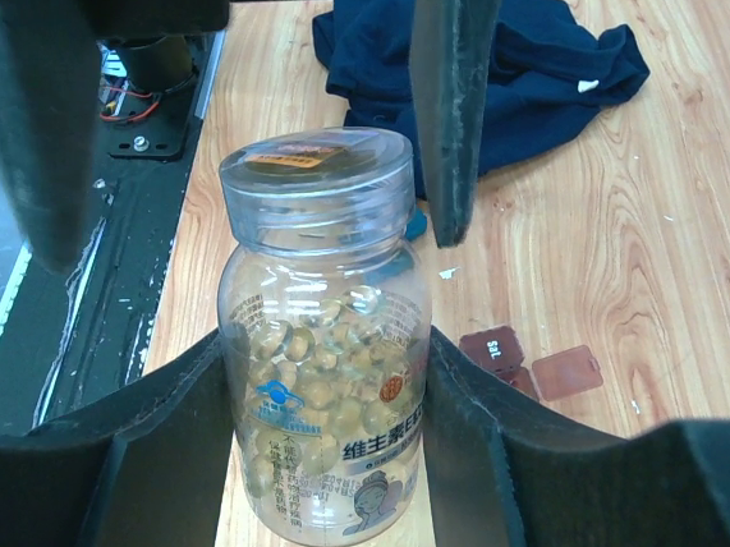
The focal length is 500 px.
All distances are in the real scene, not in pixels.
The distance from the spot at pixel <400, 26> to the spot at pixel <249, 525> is 404 millimetres.
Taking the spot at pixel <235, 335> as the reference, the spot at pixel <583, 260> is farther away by 291 millimetres.
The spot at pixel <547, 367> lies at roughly 331 millimetres from the camera.
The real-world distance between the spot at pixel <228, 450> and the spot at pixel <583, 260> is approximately 345 millimetres.
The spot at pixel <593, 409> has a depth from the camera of 345 millimetres.
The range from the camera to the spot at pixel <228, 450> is 127 millimetres.
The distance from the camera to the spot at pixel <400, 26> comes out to 425 millimetres.
